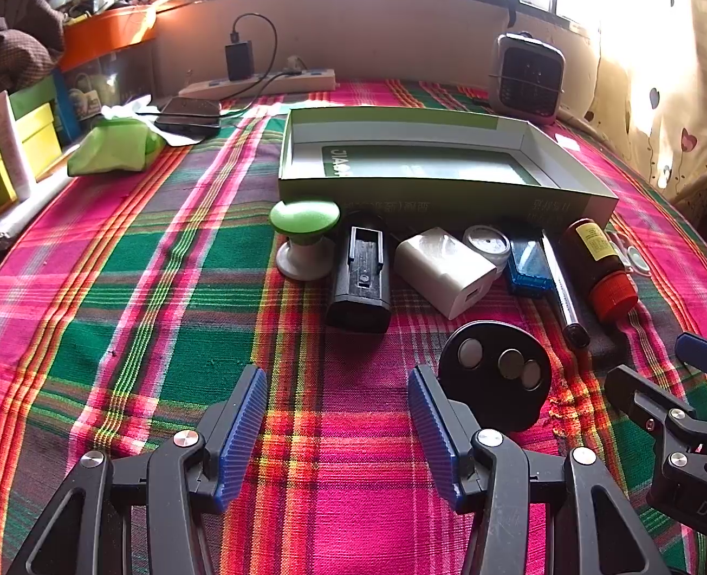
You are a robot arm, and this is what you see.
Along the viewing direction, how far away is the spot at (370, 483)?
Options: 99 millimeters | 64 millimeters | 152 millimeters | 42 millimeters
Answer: 99 millimeters
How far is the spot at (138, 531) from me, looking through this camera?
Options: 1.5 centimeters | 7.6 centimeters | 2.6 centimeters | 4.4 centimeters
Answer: 7.6 centimeters
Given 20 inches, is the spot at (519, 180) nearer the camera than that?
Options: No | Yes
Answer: Yes
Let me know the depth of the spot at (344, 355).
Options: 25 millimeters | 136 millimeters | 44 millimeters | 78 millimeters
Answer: 136 millimeters
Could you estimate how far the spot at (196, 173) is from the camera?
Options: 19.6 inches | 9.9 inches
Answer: 9.9 inches
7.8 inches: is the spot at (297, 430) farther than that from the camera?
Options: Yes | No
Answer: No
